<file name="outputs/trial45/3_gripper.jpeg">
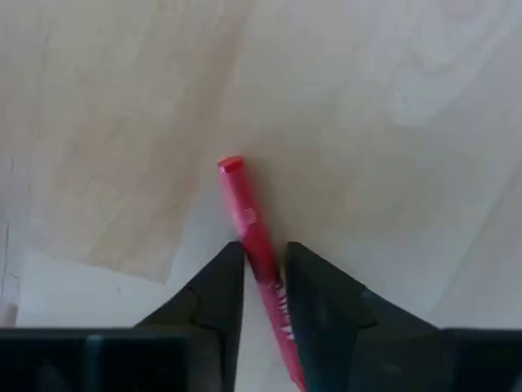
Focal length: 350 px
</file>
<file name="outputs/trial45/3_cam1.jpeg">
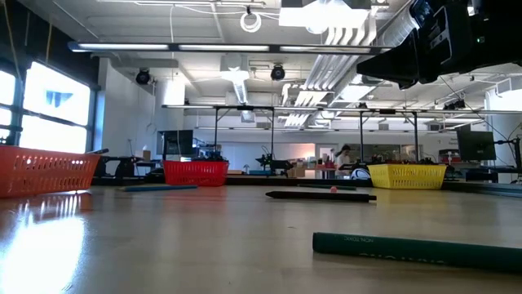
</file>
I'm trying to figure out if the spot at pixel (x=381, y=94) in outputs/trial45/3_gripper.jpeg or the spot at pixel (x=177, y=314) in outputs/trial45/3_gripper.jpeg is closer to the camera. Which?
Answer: spot at pixel (x=177, y=314) in outputs/trial45/3_gripper.jpeg
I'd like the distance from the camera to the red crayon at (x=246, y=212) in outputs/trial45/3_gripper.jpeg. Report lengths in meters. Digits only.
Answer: 0.095
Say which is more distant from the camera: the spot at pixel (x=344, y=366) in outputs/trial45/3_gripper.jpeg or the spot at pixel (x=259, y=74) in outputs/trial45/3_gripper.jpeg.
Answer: spot at pixel (x=259, y=74) in outputs/trial45/3_gripper.jpeg
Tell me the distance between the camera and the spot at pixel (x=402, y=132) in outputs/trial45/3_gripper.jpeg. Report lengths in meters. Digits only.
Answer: 0.102
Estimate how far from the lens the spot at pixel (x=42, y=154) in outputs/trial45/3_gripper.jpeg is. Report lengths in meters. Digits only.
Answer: 0.093
